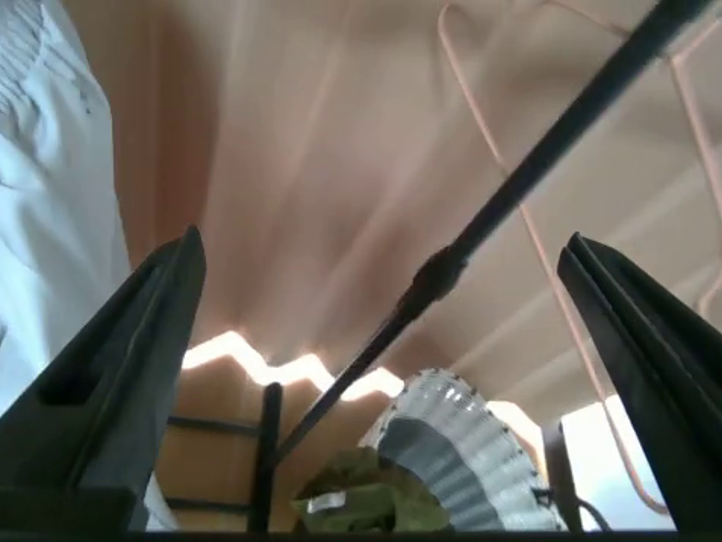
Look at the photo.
I want the one farther from the camera, pixel (662, 158) or pixel (539, 73).
Answer: pixel (662, 158)
Is the gap between the camera and pixel (238, 133) smaller than 60 in? True or false?
Answer: true
what is the distance from camera to pixel (196, 503) minus the distance to pixel (230, 79)
[inches]
Answer: 15.7 in
what depth is pixel (205, 171) at
[inches]
Answer: 25.5 in
Quick one: depth of pixel (356, 320)? [inches]
Answer: 39.1 in
how far is pixel (230, 79) from pixel (662, 158) in real life
[inches]
Answer: 22.3 in
